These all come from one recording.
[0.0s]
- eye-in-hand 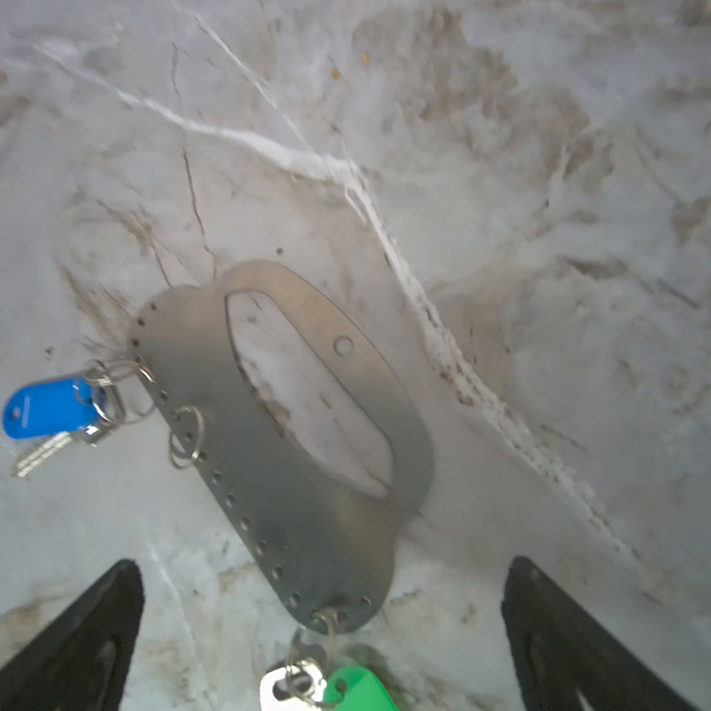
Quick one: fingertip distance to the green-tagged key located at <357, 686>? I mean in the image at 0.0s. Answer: 6.5 cm
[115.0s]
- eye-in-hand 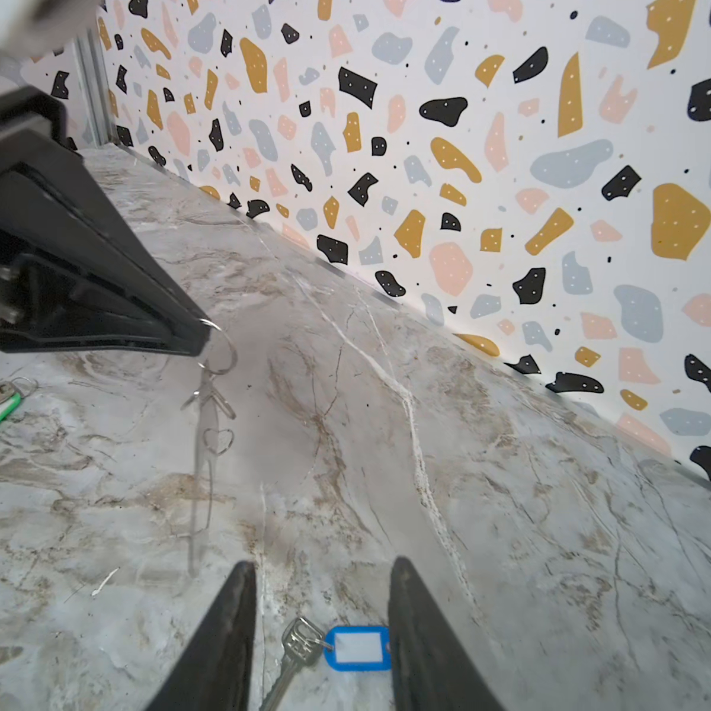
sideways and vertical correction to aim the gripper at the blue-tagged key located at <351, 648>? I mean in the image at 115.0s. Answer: right: 2.0 cm, then down: 18.2 cm
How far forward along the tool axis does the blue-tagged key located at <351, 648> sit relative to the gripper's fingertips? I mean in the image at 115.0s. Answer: 8.4 cm
